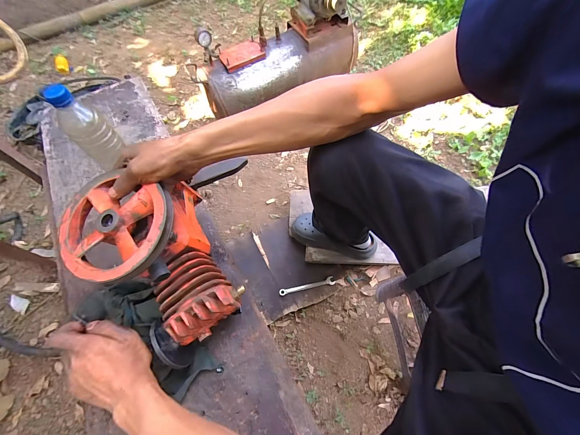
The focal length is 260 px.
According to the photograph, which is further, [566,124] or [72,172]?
[72,172]

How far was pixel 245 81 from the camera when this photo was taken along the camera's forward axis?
1.016m

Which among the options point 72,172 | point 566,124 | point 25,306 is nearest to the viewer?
point 566,124

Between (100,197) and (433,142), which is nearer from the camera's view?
(100,197)

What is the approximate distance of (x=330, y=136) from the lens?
0.365 meters

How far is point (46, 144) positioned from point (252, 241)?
61.7 centimetres

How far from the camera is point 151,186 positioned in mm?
334

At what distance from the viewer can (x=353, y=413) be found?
0.712 m

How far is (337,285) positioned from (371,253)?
16.4 centimetres

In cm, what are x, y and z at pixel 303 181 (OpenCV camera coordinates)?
(5.5, -14.8, 108.4)

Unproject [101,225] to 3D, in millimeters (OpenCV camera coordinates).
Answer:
(-235, 10, 324)

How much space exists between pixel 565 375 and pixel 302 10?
1.194 metres

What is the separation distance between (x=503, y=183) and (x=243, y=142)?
11.71 inches

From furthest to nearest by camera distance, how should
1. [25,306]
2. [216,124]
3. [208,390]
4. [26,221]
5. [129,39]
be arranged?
[129,39], [26,221], [25,306], [208,390], [216,124]

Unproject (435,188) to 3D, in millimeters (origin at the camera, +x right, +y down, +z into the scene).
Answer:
(222, -45, 397)

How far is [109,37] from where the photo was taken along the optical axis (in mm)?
1660

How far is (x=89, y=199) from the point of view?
1.138ft

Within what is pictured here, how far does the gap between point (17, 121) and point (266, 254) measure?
1.373 meters

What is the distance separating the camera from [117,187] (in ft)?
1.080

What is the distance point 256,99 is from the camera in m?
1.070

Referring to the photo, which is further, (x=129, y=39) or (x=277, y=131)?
(x=129, y=39)

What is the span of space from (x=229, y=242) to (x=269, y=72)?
27.07 inches

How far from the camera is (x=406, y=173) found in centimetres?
39.6
